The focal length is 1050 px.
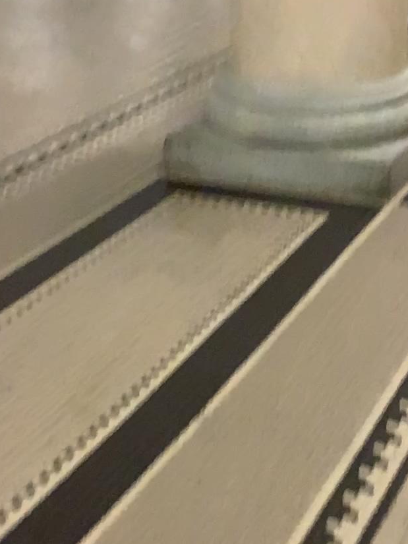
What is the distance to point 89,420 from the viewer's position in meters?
1.98

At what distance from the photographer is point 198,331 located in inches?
90.6

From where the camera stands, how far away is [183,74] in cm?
429

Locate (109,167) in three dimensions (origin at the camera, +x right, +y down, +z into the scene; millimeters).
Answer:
(-294, -323, 3325)

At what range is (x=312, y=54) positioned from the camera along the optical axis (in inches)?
119

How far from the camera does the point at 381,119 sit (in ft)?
10.0

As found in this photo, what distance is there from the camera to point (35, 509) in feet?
5.67

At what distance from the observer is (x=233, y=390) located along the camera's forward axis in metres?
2.07

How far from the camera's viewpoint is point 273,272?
258 centimetres

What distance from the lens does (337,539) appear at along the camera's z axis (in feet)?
5.36

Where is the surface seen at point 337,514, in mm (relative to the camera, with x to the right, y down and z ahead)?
(217, 395, 1692)
